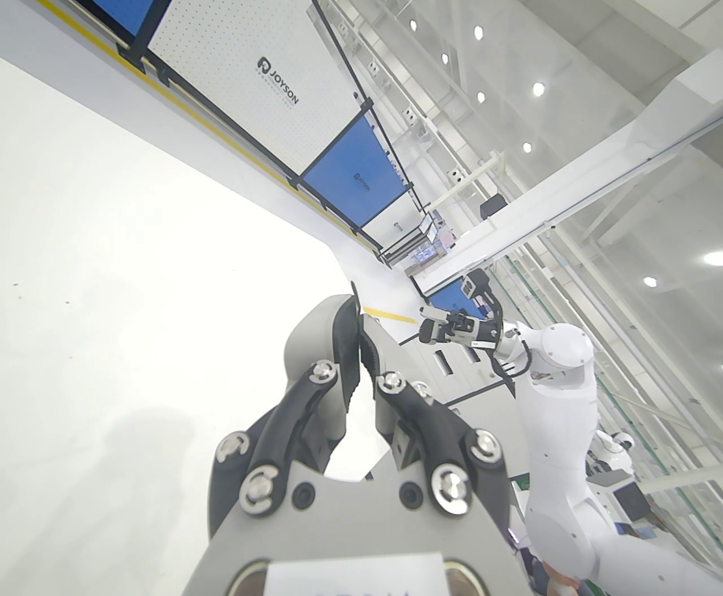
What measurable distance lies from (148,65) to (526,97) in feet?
15.829

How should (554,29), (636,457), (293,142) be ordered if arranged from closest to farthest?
1. (293,142)
2. (554,29)
3. (636,457)

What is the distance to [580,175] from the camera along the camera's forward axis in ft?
10.013

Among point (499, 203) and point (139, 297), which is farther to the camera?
point (499, 203)

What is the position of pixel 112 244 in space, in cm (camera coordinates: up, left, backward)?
(7.5, 26.0, -26.5)

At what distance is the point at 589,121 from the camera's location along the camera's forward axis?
3.215m

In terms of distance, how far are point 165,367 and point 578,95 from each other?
5.099 metres

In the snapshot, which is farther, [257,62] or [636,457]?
[636,457]

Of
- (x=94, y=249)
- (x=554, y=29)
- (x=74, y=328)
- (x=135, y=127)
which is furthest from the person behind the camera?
(x=554, y=29)

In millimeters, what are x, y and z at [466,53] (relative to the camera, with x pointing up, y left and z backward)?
(4473, -1826, -4251)

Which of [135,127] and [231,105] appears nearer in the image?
[135,127]

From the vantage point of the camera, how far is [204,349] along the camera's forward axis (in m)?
0.290

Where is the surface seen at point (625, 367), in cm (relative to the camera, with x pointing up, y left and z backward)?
(-91.4, -469.2, -438.2)

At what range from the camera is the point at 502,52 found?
12.351 feet

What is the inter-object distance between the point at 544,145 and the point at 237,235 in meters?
5.359

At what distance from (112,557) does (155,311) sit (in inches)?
7.98

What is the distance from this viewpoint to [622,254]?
393.3 centimetres

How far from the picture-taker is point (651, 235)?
11.021 ft

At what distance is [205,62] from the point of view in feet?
5.123

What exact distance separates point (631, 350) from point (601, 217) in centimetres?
216.1

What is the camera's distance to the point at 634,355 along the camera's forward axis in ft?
12.944

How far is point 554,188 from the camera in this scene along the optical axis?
320.8 cm

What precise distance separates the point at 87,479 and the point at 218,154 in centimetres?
212.4
